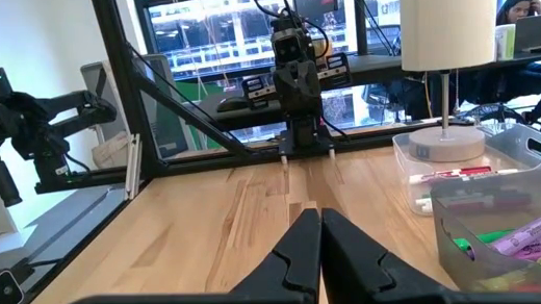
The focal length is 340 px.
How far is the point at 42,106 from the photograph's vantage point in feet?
2.376

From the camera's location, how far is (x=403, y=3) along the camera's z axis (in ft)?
1.926

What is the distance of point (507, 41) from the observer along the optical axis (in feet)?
7.041

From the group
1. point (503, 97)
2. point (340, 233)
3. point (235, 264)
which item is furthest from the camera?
point (503, 97)

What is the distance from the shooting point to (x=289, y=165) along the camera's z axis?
734mm

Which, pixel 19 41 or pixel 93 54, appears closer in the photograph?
pixel 19 41

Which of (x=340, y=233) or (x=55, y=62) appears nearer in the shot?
(x=340, y=233)

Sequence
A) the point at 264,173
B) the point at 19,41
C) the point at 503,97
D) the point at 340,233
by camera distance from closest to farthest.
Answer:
the point at 340,233, the point at 264,173, the point at 503,97, the point at 19,41

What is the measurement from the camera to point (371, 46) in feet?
5.011

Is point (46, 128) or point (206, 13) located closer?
point (46, 128)

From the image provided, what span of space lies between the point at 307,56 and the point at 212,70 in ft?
11.109

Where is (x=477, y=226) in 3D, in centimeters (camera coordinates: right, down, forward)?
(23.2, 8.4, 36.0)

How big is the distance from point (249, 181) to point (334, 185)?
17.8 cm

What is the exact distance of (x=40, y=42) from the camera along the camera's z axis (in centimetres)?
312.9

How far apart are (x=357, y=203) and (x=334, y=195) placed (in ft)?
0.167

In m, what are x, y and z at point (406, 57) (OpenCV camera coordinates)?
(0.251, -0.173, 0.612)

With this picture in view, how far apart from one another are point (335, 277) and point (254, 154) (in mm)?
697

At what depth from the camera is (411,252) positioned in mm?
378

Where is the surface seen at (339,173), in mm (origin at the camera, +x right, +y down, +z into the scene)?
(134, 42, 643)

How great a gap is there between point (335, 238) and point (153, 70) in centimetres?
77.4

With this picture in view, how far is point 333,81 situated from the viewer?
58.5cm

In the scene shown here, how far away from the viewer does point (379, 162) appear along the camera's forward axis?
661 mm

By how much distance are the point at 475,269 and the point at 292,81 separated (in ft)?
1.236
